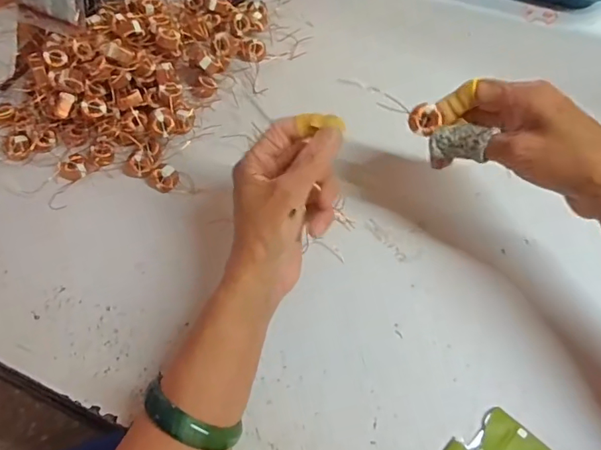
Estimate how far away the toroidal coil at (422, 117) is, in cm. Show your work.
Edge pixels: (407, 120), (441, 120)
Actual size ≈ 2.5 cm
Size in the image = 441 − 407 = 34 px
Focal length ≈ 490 px
Depth = focal length × actual size / size in the image = 490 × 2.5 / 34 = 36.0 cm
